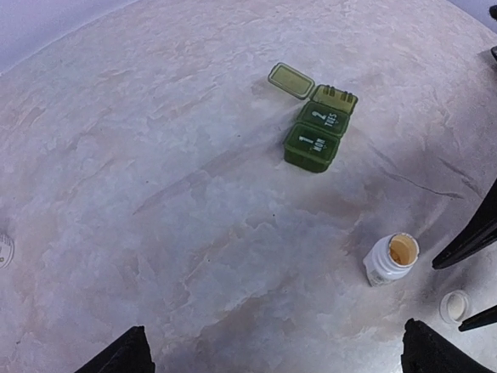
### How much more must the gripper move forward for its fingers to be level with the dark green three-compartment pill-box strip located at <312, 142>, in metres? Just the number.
0.164

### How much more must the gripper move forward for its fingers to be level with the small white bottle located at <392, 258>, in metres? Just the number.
0.071

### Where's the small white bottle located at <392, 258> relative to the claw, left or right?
right

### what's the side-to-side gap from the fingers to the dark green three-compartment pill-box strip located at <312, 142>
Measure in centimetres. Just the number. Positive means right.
3.1

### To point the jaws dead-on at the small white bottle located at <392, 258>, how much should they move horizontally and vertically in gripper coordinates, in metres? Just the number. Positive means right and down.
[0.070, 0.020]

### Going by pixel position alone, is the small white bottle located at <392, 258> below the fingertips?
no

